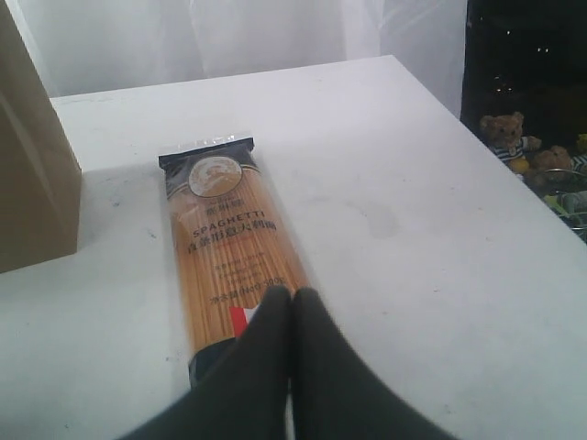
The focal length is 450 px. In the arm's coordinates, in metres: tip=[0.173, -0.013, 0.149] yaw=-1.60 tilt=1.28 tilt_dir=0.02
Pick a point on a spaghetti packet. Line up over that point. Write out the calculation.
Spaghetti packet: at (235, 251)
Where the gripper would land: below the picture
Gap right in the picture ≈ -0.058 m
Gap up in the picture ≈ 0.167 m
Picture right, in the arm's axes = (cos(yaw), sin(yaw)) = (cos(-1.60), sin(-1.60)) = (-0.029, -1.000)
Picture up, in the arm's axes = (-sin(yaw), cos(yaw)) = (1.000, -0.029)
Move = gap right × picture right + gap up × picture up = -0.058 × (-0.029, -1.000) + 0.167 × (1.000, -0.029) = (0.169, 0.053) m
New position = tip + move = (0.173, -0.013) + (0.169, 0.053) = (0.342, 0.040) m
Distance to move = √(0.169² + 0.053²) = 0.177 m
Already lined up (within 0.02 m)? 0.177 ≥ 0.02, so no
